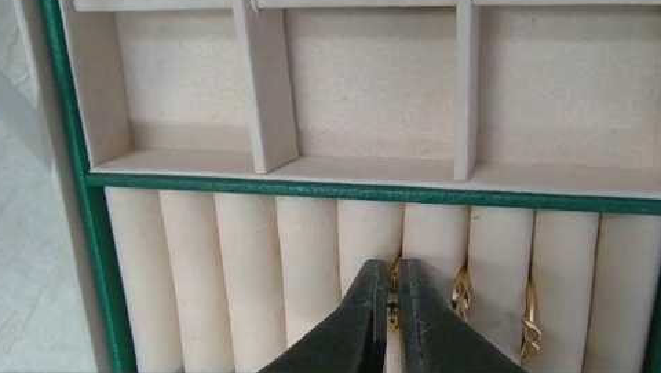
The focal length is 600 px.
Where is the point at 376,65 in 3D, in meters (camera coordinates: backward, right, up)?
(-0.147, 0.012, 0.030)

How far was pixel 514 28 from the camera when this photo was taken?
0.134 metres

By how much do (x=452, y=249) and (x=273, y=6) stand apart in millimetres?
70

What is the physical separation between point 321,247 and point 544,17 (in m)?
0.077

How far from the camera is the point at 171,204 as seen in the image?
16.1cm

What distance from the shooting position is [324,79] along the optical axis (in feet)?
0.499

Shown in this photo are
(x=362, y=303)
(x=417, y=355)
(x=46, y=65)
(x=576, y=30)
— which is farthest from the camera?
(x=46, y=65)

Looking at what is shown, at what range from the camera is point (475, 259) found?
0.463ft

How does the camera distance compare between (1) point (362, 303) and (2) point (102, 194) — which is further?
(2) point (102, 194)

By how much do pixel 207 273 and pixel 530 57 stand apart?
100mm

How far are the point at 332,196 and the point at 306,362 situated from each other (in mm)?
65

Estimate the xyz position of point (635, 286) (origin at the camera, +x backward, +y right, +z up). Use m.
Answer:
(-0.131, 0.071, -0.023)

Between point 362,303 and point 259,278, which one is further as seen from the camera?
point 259,278

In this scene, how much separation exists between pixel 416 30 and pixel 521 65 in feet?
0.085

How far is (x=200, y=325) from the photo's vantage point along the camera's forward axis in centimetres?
17.0

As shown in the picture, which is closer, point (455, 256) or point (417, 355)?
point (417, 355)

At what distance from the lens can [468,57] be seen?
0.413 ft

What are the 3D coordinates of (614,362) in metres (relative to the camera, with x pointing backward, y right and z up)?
(-0.138, 0.070, -0.043)

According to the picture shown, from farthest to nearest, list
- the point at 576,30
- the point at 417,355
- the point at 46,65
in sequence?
the point at 46,65
the point at 576,30
the point at 417,355

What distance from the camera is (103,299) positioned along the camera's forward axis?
0.572 ft

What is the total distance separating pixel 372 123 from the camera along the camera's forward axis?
5.96 inches

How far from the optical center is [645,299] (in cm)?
13.1

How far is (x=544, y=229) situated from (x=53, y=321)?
8.48 inches
